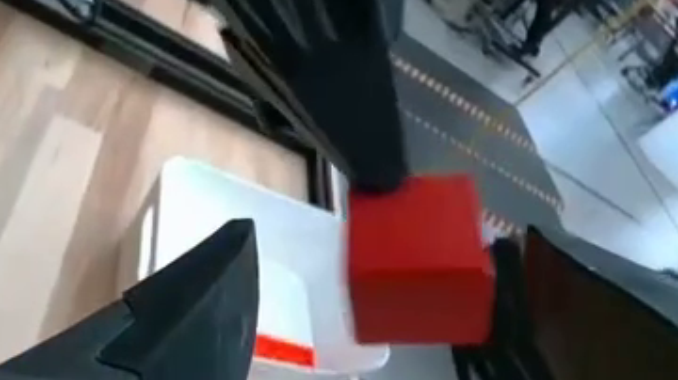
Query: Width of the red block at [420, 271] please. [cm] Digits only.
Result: 3.1
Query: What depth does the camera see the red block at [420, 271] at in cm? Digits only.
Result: 13.2
